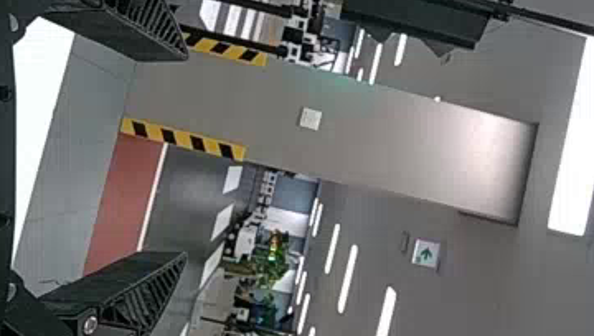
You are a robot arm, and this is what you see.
Compute the depth of the point at (352, 178) in camera coordinates. Measure in m.
2.3 metres

Order the point at (233, 96) and the point at (76, 107) by distance to the camera: which is closest?
The point at (76, 107)

I'd like to know which is nearer the camera: the point at (50, 224) or the point at (370, 178).
The point at (50, 224)

The point at (484, 261) closer than 1.1 metres to the lens?
No

Camera-to-point at (164, 134) range? Measure in m.
2.3 metres

